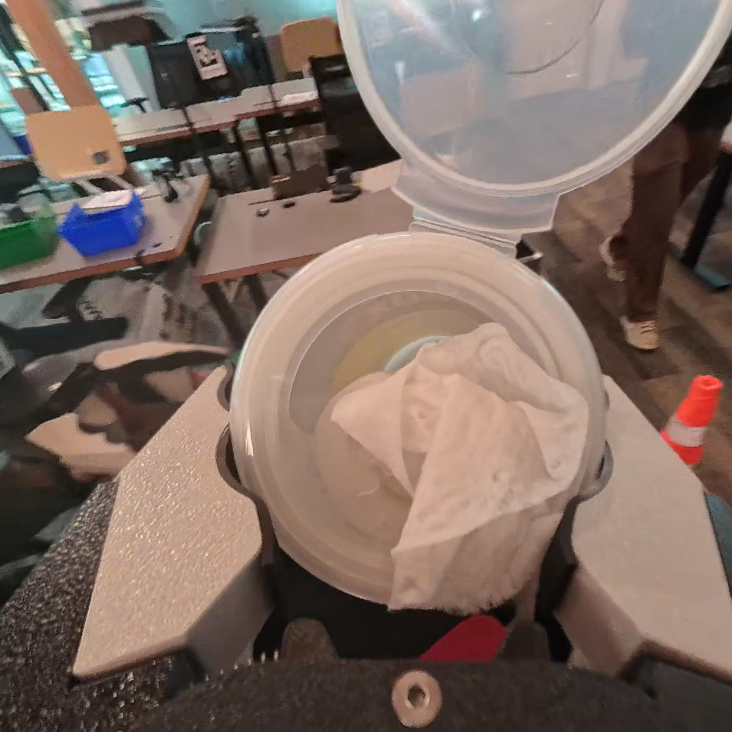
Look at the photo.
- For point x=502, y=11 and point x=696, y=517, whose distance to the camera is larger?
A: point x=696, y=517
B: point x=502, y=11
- B: point x=502, y=11
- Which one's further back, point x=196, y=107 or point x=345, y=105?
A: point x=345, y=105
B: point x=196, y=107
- B: point x=196, y=107
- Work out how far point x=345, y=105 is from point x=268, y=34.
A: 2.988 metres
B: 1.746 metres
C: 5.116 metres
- A: 2.988 metres
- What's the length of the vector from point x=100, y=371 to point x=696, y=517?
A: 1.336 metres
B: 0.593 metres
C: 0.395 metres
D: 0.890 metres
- C: 0.395 metres
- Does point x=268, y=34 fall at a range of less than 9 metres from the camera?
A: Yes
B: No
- A: Yes
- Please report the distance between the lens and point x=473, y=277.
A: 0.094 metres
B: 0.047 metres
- A: 0.094 metres
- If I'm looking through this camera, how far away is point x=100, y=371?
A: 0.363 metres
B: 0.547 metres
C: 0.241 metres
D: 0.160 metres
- A: 0.363 metres
